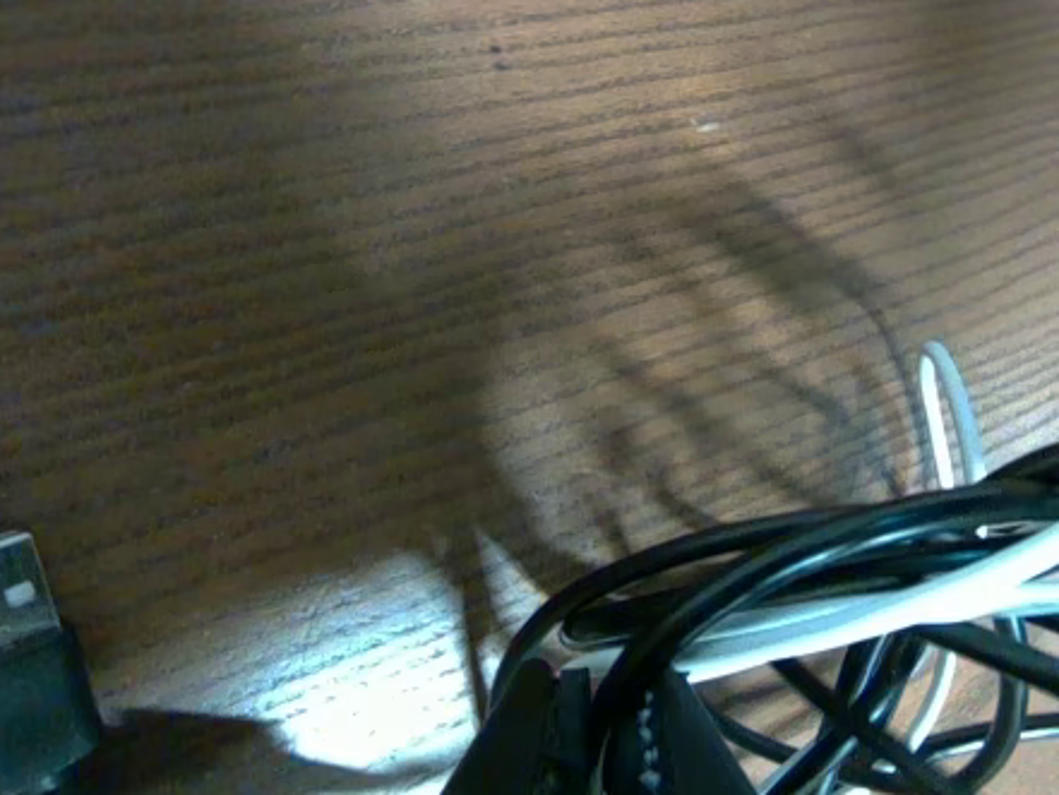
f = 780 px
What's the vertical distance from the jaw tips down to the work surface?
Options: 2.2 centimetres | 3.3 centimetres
3.3 centimetres
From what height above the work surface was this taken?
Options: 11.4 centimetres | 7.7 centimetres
11.4 centimetres
